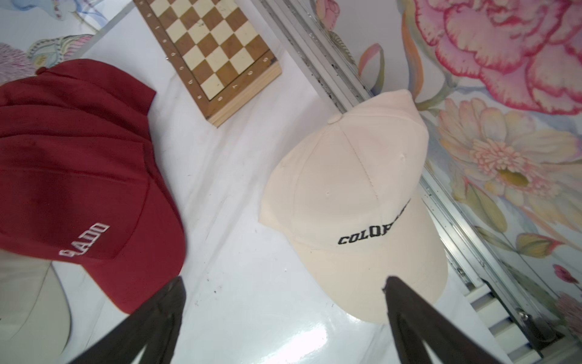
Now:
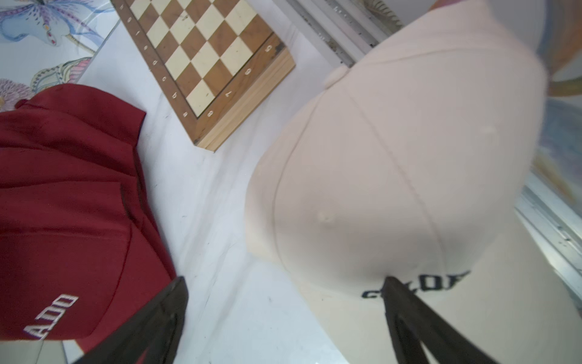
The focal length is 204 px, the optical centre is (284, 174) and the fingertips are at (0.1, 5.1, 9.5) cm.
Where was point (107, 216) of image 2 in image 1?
[132, 168]
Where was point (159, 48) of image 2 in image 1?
[177, 44]
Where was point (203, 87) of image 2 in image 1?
[215, 79]
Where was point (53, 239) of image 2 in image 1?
[92, 180]
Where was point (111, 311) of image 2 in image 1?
[131, 240]
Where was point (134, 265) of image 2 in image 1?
[151, 207]
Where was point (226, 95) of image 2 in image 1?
[233, 87]
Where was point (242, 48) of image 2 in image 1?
[246, 55]
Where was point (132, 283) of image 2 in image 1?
[149, 220]
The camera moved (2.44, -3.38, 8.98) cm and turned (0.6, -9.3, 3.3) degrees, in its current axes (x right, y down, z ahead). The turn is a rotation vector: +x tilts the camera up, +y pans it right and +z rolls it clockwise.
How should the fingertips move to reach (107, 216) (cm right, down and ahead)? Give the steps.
In image 1: (132, 168)
Lens distortion: small
Corrected for the turn = (132, 168) rotated by (-0.6, 9.3, -3.3) degrees = (178, 178)
Parallax in x = 178 − 107 = 71 px
Pixels from centre = 178 − 284 = -106 px
Depth = (focal length × move right − pixels from centre × move ahead) / parallax = (204 × 2.44 − (-106) × 8.98) / 71 = (497.76 − (-951.88)) / 71 = 1449.64 / 71 = 20.4 cm
Right of the camera ≈ -17.8 cm
Down from the camera ≈ 3.9 cm
Offset = (right, down, depth) − fingertips = (-17.8, 3.9, 20.4) − (0.1, 5.1, 9.5) = (-17.9, -1.2, 10.9) cm
Would the fingertips close on that exact spot? no
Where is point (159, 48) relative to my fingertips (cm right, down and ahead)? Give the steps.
In image 1: (177, 44)
Lens distortion: small
Corrected for the turn = (177, 44) rotated by (-0.6, 9.3, -3.3) degrees = (210, 61)
Parallax in x = 210 − 159 = 51 px
Pixels from centre = 210 − 284 = -74 px
Depth = (focal length × move right − pixels from centre × move ahead) / parallax = (204 × 2.44 − (-74) × 8.98) / 51 = (497.76 − (-664.52)) / 51 = 1162.28 / 51 = 22.8 cm
Right of the camera ≈ -14.0 cm
Down from the camera ≈ -13.2 cm
Offset = (right, down, depth) − fingertips = (-14.0, -13.2, 22.8) − (0.1, 5.1, 9.5) = (-14.1, -18.3, 13.3) cm
Would the fingertips close on that exact spot? no
